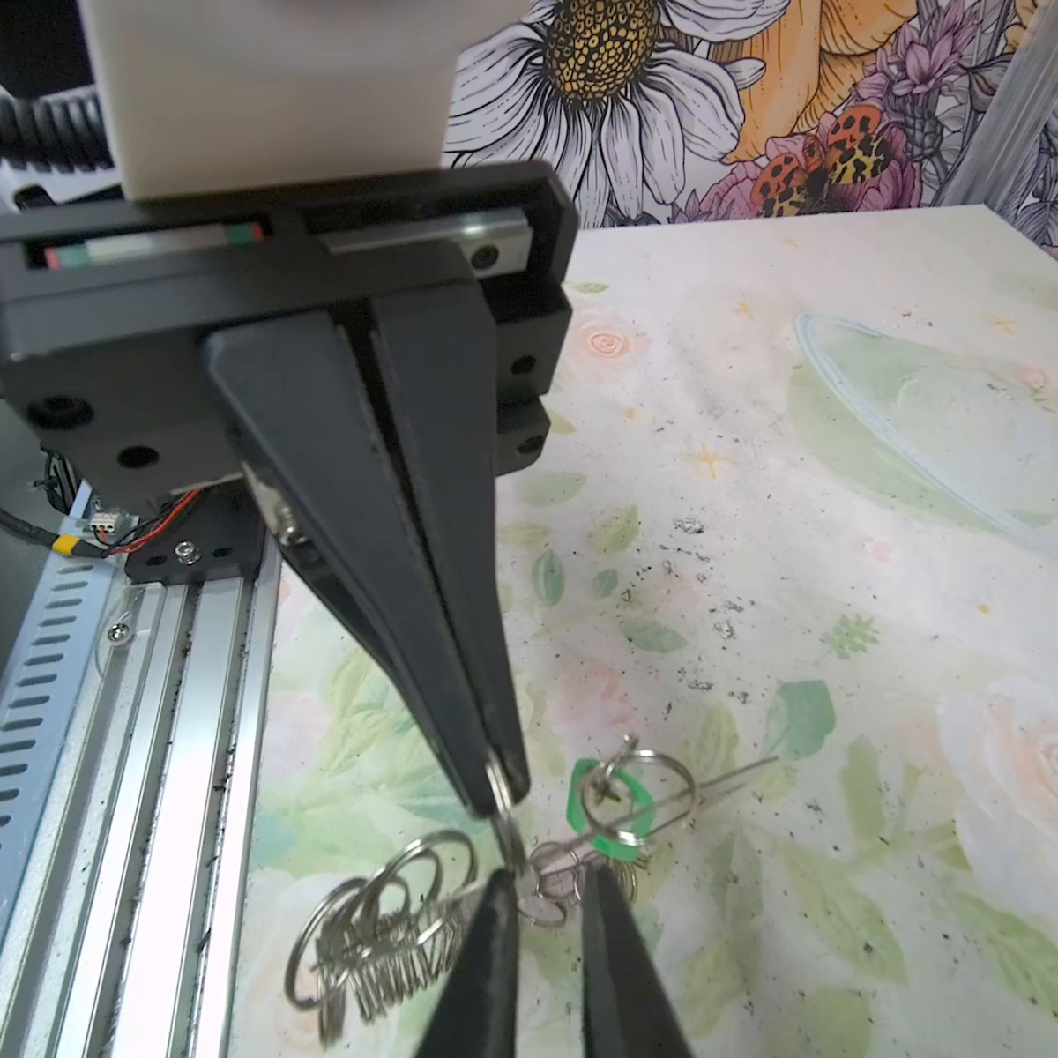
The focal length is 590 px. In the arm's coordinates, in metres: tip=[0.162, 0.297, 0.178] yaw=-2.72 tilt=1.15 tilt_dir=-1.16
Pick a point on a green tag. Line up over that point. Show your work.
Green tag: at (608, 809)
Spot straight below the gripper: (544, 996)
Error right in the image: about 0.028 m
Error up in the image: about 0.065 m
Image right, in the arm's axes = (cos(yaw), sin(yaw)) = (cos(-2.72), sin(-2.72)) = (-0.912, -0.409)
Image up, in the arm's axes = (-sin(yaw), cos(yaw)) = (0.409, -0.912)
Move = error right * image right + error up * image up = 0.028 * (-0.912, -0.409) + 0.065 * (0.409, -0.912) = (0.001, -0.071) m
Target = tip + move = (0.162, 0.297) + (0.001, -0.071) = (0.163, 0.226) m
Distance to move = sqrt(0.001^2 + (-0.071)^2) = 0.071 m
Lined up before moving (within 0.02 m)? 0.071 >= 0.02, so no
